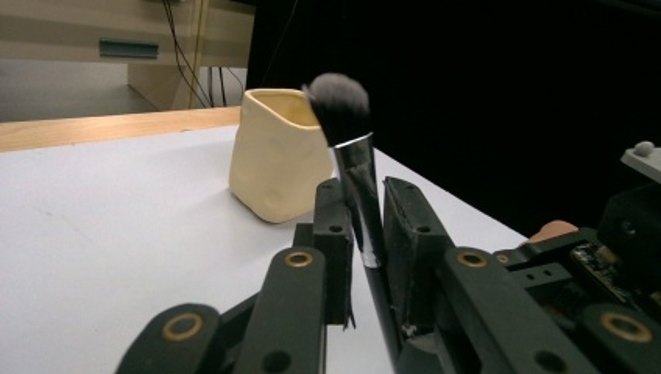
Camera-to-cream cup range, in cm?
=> 29.9
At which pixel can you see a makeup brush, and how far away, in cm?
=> (340, 97), 8.7 centimeters
